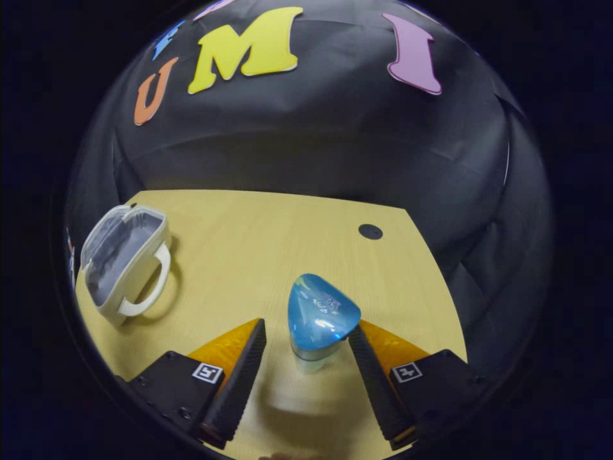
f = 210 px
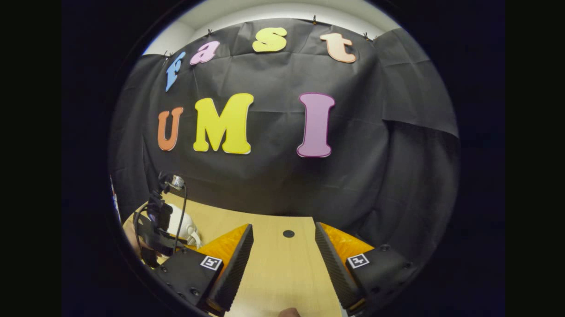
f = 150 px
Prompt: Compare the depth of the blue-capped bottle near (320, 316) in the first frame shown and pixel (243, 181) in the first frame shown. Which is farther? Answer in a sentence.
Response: My answer is pixel (243, 181) in the first frame shown.

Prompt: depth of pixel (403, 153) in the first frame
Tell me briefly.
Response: Maybe 0.512 meters.

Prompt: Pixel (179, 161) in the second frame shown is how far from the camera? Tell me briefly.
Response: Roughly 0.744 meters.

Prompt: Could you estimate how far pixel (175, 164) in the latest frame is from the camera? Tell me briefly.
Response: Depth: 0.751 meters.

